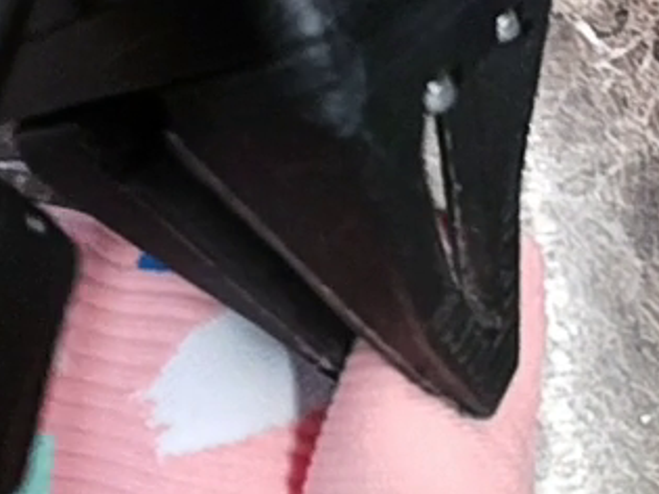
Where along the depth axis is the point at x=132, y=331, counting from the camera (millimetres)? The depth is 129 millimetres.
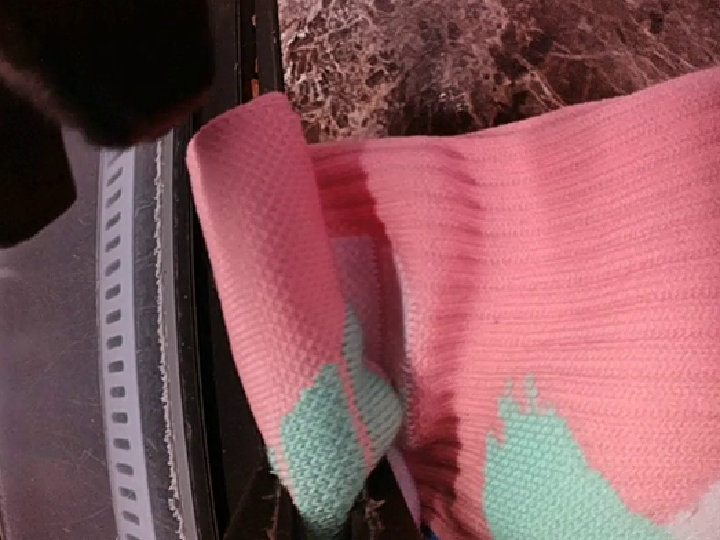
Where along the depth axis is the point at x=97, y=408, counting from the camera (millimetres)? The depth is 187 millimetres.
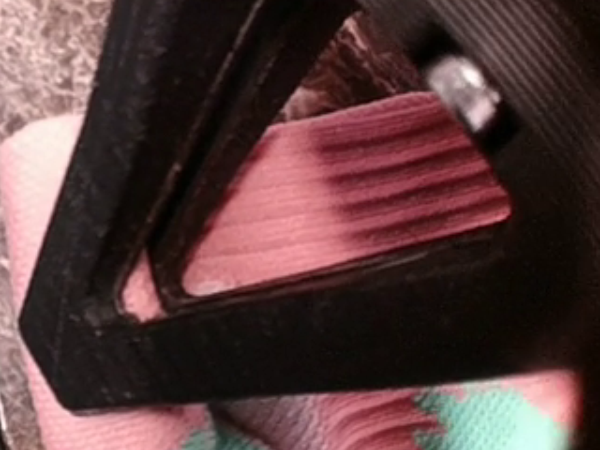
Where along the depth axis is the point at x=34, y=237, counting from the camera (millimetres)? The depth is 79 millimetres.
